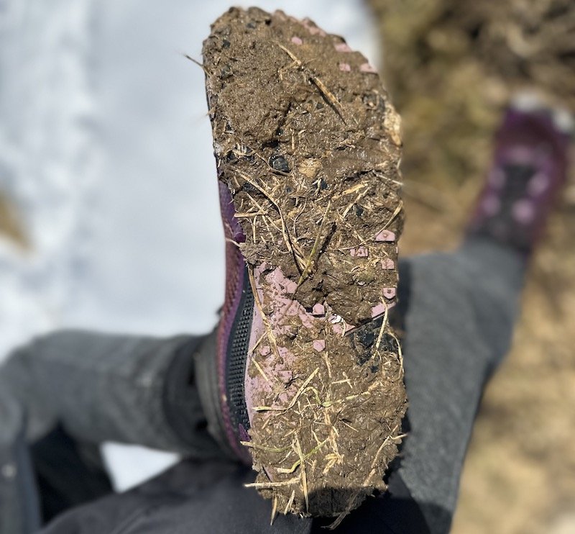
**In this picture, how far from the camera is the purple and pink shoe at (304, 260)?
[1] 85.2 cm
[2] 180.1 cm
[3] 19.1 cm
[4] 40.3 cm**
[4]

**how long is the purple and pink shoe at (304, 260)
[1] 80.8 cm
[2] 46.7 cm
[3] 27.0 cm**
[3]

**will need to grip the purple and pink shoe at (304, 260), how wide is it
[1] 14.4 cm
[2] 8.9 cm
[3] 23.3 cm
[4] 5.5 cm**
[2]

